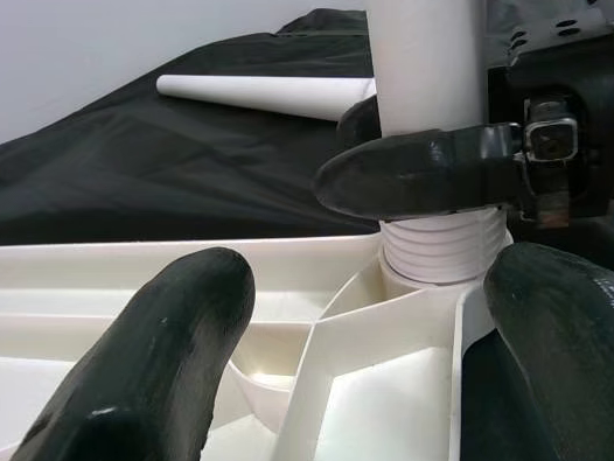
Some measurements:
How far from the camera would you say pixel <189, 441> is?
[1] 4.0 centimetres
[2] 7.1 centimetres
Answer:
2
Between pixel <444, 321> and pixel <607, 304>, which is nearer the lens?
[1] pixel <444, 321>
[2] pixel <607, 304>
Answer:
2
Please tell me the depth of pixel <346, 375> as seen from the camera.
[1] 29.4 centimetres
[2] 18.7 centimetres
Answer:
2
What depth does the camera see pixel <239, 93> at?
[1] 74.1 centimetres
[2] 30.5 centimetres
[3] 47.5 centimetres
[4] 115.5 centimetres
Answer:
3
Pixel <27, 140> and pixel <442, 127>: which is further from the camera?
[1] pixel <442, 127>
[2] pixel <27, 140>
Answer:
2
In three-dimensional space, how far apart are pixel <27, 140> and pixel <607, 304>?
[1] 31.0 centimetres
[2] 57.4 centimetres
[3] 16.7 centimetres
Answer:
2
